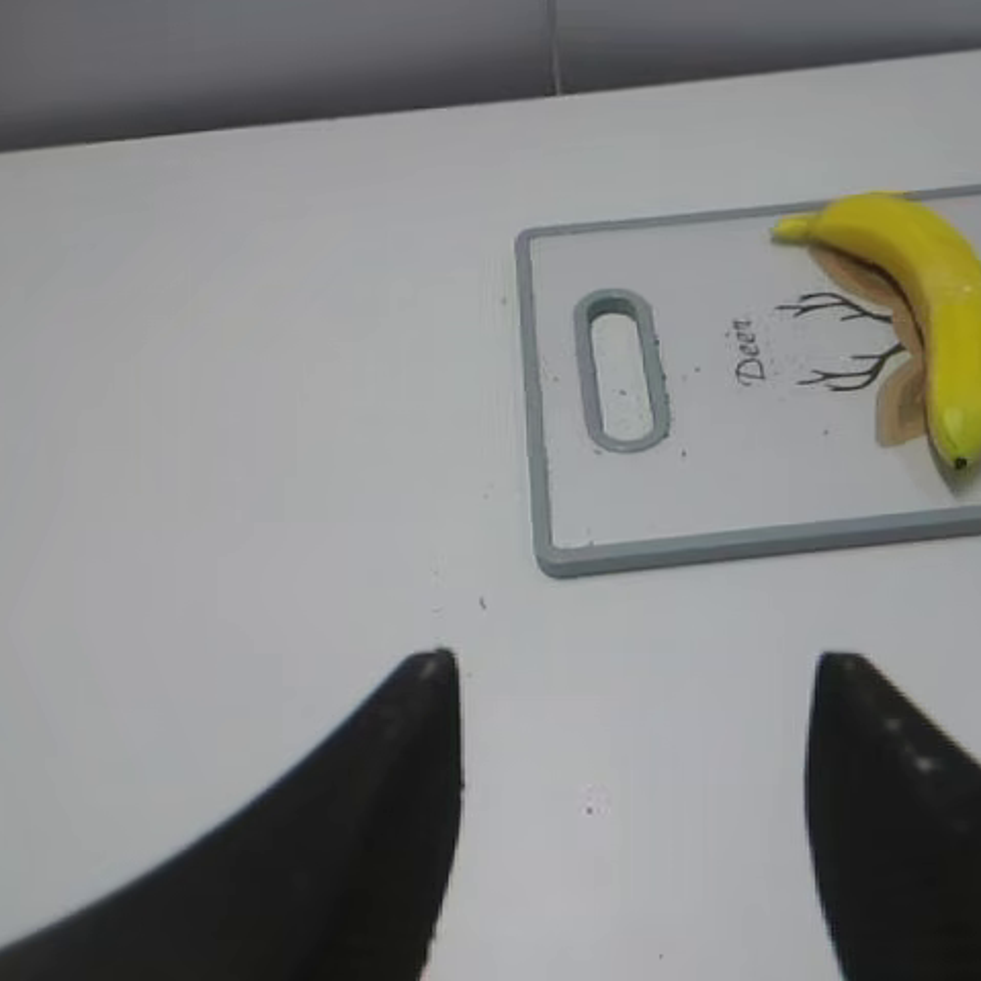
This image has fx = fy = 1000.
**Question:** Before grasping the plastic banana at [889, 232], what lateral and vertical alignment move is needed? Answer in mm. Positive means left and up.
**Answer:** -128, 5

**Question:** Operator check: the board at [726, 377] left or right of TCP?
**Answer:** right

